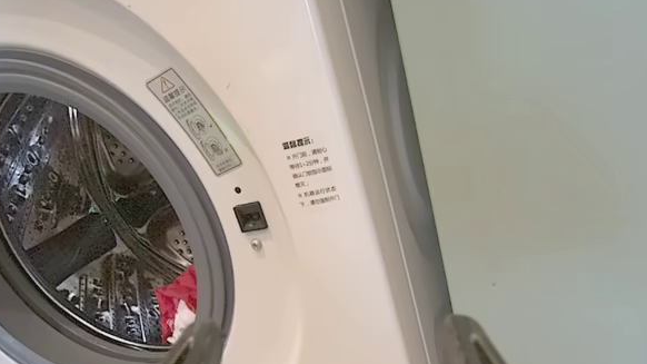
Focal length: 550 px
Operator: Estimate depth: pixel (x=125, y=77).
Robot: 40.0 cm.
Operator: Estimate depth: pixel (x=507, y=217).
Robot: 35.4 cm.
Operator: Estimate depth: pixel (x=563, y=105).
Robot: 32.4 cm.
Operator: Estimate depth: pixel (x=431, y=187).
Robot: 35.9 cm.
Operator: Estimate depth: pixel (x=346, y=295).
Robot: 39.7 cm.
